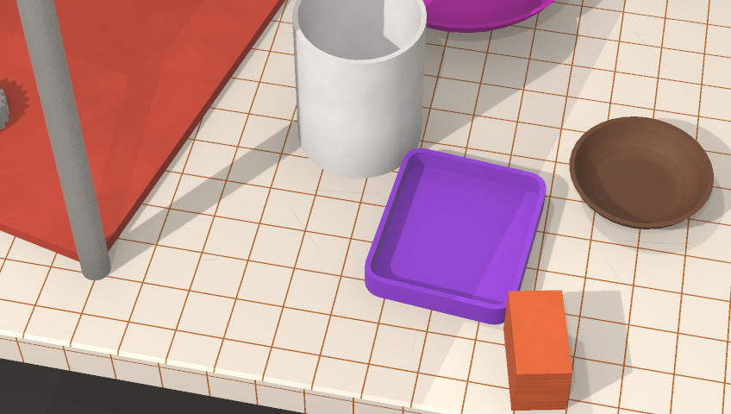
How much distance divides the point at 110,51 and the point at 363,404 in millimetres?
298

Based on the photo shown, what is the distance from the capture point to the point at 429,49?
993 mm

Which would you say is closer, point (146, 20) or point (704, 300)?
point (704, 300)

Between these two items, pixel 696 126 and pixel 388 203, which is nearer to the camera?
pixel 388 203

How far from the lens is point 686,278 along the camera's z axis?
88.1 cm

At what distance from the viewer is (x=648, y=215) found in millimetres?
904

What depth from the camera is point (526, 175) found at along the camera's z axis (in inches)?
35.75

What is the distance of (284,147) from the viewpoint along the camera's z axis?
941 millimetres

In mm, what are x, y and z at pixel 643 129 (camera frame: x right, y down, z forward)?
(168, -47, 931)

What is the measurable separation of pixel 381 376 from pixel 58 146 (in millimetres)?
214

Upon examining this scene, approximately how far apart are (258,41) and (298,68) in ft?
0.39

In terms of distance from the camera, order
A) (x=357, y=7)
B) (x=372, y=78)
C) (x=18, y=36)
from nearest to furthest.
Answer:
(x=372, y=78) < (x=357, y=7) < (x=18, y=36)

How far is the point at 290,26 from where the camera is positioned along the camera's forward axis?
1006 millimetres

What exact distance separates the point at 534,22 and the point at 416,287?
239 millimetres

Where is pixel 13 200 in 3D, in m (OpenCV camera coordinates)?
(-0.207, -0.004, 0.904)

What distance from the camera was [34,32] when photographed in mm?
722

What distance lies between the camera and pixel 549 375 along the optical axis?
0.80 m
